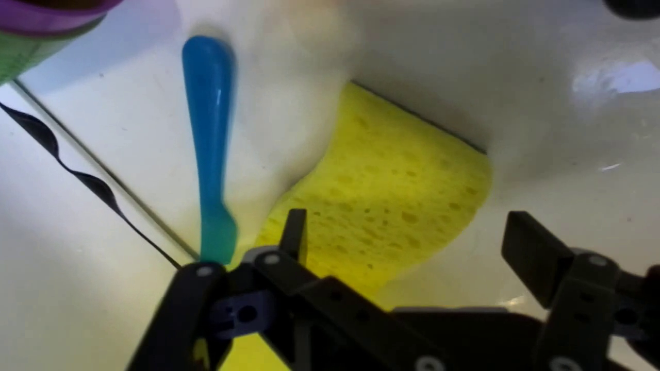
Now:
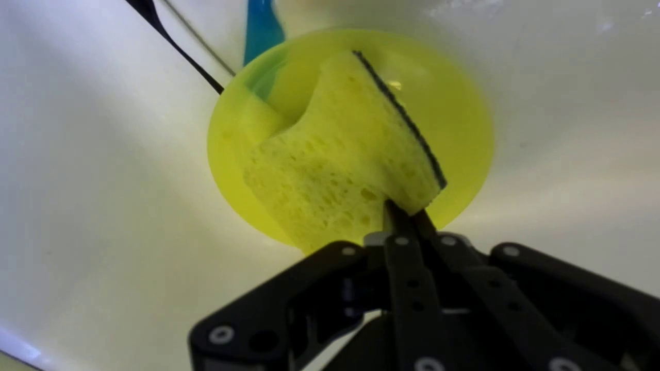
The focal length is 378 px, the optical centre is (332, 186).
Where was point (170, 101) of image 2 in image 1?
[130, 267]
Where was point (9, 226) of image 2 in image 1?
out of view
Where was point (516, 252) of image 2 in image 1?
on the gripper
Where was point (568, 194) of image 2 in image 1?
out of view
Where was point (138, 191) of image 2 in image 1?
[88, 356]
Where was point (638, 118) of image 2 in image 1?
hidden
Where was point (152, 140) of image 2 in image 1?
[113, 301]
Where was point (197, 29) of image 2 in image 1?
[153, 212]
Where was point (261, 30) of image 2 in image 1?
[215, 220]
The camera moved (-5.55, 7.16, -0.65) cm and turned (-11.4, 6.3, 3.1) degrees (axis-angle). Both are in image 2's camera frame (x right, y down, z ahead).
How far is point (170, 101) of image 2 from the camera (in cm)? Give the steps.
Match in image 1: (130, 267)
Lens distortion: small
Without the rotation = (130, 267) rotated by (11.4, -6.3, -3.1) degrees = (82, 206)
Parallax in y = 206 - 101 = 105 px
Pixels from centre = 206 - 186 = 20 px
Depth = (focal length * move down - pixels from centre * move ahead) / parallax = (378 * 7.16 - 20 * (-0.65)) / 105 = (2706.48 - (-13)) / 105 = 2719.48 / 105 = 25.9 cm
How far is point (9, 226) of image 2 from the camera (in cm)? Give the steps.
Match in image 1: out of view, so can't triangulate
Depth by eye ≈ 19.5 cm
